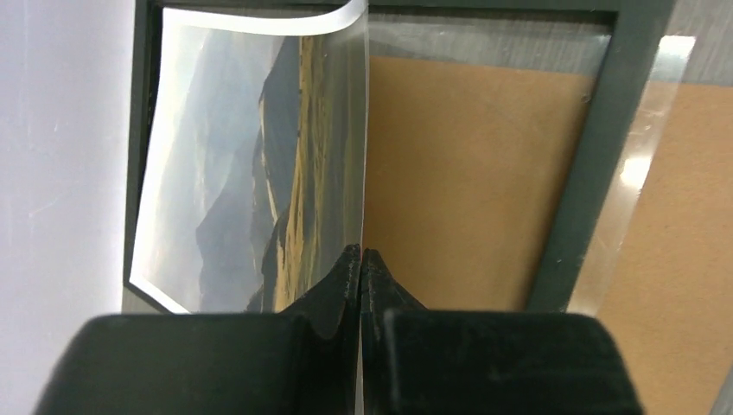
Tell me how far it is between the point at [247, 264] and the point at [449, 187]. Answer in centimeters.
roughly 21.0 cm
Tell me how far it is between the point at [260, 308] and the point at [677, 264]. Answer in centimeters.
roughly 31.3 cm
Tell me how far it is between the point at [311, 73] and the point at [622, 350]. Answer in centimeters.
roughly 27.6 cm
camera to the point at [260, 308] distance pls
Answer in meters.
roughly 0.351 m
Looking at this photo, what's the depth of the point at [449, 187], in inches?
roughly 9.7 in
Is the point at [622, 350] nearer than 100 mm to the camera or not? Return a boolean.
false
